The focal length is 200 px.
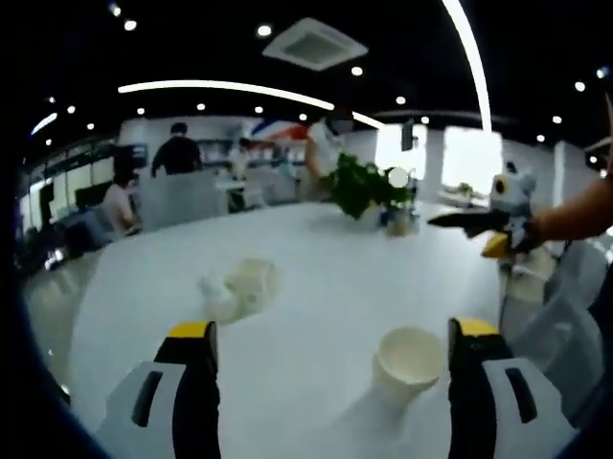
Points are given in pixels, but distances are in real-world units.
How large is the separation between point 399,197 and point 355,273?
1.372ft

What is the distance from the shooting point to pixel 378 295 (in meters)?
0.415

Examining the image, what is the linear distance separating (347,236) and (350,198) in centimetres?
15.0

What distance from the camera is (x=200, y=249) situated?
585 millimetres

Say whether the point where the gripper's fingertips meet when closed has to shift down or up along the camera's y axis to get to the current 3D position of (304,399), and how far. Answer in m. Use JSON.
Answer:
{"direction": "down", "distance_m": 0.150}

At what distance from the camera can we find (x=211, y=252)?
56.9cm

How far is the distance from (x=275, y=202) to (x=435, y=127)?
15.862 feet

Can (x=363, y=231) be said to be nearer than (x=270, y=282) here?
No

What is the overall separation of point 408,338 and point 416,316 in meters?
0.186

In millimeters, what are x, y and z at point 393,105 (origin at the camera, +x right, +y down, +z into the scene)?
(1693, -3340, 4305)

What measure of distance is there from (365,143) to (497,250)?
6.572 m

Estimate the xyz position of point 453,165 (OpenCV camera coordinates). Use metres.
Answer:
(3.347, -1.844, 4.463)

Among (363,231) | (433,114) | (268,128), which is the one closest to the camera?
(363,231)

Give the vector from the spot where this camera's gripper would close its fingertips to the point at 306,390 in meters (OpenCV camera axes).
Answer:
(-0.023, 0.145, 0.078)

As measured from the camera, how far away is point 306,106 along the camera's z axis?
528.5 cm

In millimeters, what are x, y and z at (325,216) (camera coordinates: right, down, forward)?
(-11, -96, 1050)

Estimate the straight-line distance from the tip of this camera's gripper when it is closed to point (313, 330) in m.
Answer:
0.217

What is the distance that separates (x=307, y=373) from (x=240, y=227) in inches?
28.81

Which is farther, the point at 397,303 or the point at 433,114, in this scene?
the point at 433,114

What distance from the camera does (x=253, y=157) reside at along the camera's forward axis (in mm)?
4710

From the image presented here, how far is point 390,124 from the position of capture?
5391mm

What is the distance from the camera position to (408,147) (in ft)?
6.349

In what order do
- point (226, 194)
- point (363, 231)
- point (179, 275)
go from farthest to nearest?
point (226, 194)
point (363, 231)
point (179, 275)

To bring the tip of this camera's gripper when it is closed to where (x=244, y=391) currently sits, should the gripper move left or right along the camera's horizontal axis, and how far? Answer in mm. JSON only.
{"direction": "left", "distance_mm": 102}

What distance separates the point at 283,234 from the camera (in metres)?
0.757

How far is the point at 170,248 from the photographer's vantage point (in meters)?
0.571

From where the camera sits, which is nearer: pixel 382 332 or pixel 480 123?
pixel 382 332
